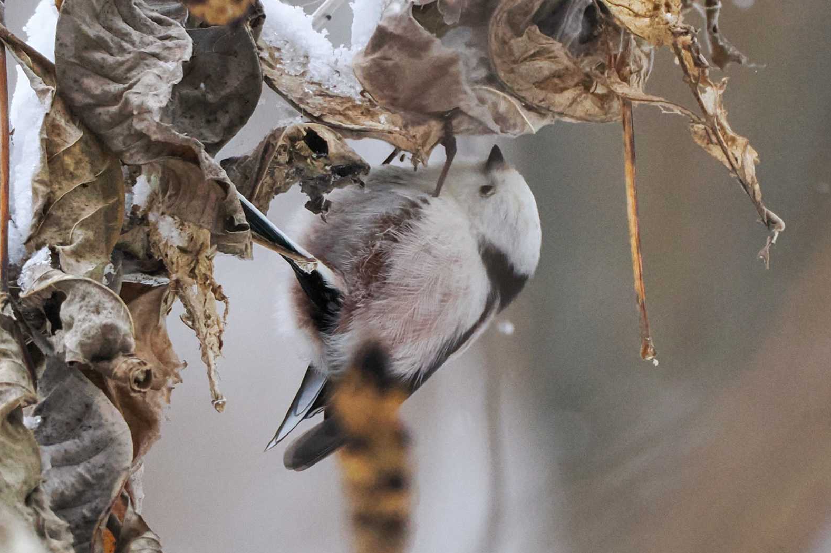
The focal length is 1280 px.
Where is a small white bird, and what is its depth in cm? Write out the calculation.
Position in the image: (404, 276)
Opposite edges: (268, 444), (514, 170)
Size in the image = sqrt((514 - 268)^2 + (444 - 170)^2) = 368 px
Physical size: about 9.2 cm
Distance from the camera = focal length * physical size / size in the image = 1280 * 9.2 / 368 = 32.0 cm
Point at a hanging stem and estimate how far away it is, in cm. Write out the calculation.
Position in the image: (636, 234)
Opposite edges: (624, 100), (647, 359)
Size in the image = sqrt((647 - 624)^2 + (359 - 100)^2) = 260 px
Physical size: about 6.1 cm
Distance from the camera = focal length * physical size / size in the image = 1280 * 6.1 / 260 = 30.0 cm
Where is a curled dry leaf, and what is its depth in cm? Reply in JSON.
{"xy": [83, 464], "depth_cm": 24.8}
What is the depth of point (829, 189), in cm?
43.9
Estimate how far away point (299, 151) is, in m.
0.277
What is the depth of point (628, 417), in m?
0.459
